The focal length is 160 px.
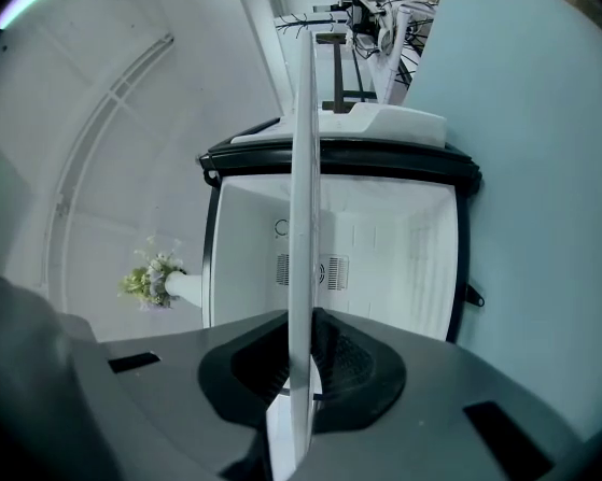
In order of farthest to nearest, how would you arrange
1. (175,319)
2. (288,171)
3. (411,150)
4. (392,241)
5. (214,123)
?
(214,123) > (175,319) > (392,241) > (288,171) > (411,150)

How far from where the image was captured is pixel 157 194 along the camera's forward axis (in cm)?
192.6

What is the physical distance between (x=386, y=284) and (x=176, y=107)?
351.8 cm

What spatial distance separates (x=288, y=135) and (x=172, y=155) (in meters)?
2.96

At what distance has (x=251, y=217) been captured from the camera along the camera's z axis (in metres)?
0.36

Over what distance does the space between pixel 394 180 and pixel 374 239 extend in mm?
221

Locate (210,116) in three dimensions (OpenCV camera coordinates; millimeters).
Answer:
(-1837, -2431, 2508)

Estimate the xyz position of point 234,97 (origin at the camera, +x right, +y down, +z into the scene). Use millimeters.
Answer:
(-1237, -2550, 2210)

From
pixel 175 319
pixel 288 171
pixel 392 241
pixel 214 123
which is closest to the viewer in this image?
pixel 288 171

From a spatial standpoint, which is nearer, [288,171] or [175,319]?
[288,171]

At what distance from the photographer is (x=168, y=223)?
2167 mm

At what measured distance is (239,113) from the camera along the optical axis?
2.50 metres

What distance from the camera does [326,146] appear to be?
0.20 meters

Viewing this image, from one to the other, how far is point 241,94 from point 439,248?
3459mm

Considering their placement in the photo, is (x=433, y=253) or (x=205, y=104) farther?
(x=205, y=104)

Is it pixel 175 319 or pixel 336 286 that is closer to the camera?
pixel 336 286

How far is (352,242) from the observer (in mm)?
423

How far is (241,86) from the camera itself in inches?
80.14

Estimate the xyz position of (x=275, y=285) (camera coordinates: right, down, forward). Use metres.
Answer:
(-0.074, 0.129, 0.455)

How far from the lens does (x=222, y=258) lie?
283 millimetres

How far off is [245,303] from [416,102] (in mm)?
737

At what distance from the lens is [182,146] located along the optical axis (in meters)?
2.14

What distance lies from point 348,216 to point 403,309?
11.04 inches
